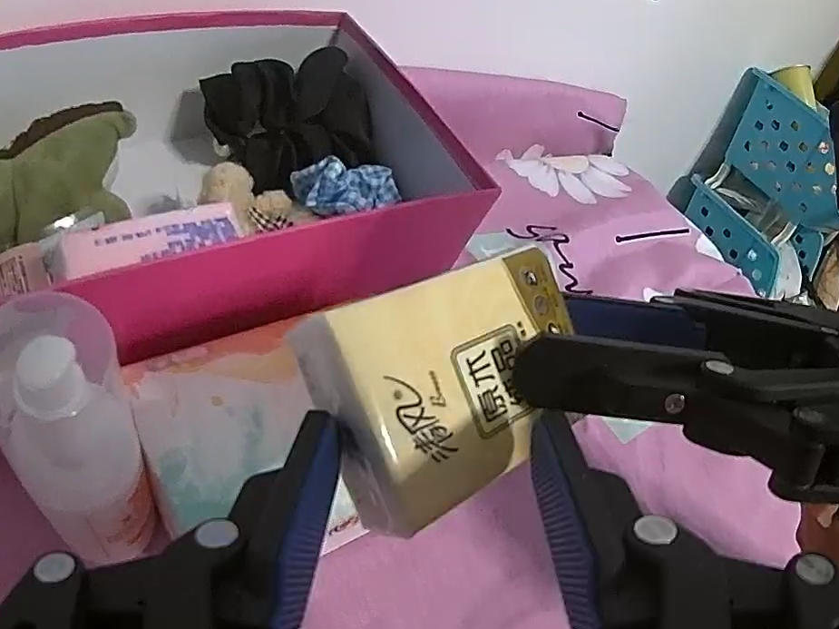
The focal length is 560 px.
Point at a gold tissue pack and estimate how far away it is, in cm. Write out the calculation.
Location: (420, 388)
Edges: (411, 285), (490, 483)
Size in the image = sqrt((490 - 411)**2 + (483 - 285)**2) = 213 px
Real size ~ 4.8 cm
Depth = focal length * real size / size in the image = 560 * 4.8 / 213 = 12.6 cm
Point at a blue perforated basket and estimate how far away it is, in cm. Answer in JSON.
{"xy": [766, 180], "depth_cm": 75.3}
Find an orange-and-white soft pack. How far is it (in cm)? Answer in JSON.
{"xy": [221, 416], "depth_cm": 17.1}
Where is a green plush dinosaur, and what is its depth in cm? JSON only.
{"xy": [3, 180], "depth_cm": 19.2}
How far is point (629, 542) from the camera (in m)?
0.075
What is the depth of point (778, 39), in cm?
70.8
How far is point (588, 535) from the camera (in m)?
0.079
